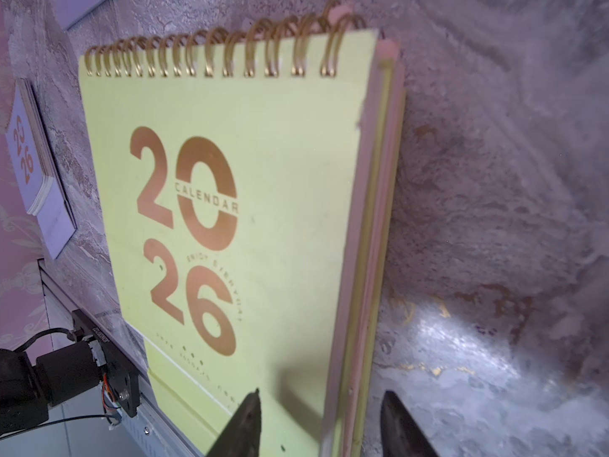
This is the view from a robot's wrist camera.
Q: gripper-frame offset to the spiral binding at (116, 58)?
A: 83 millimetres left, then 101 millimetres up, then 72 millimetres forward
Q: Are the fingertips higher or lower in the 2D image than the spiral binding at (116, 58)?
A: lower
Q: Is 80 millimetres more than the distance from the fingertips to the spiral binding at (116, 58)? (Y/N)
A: N
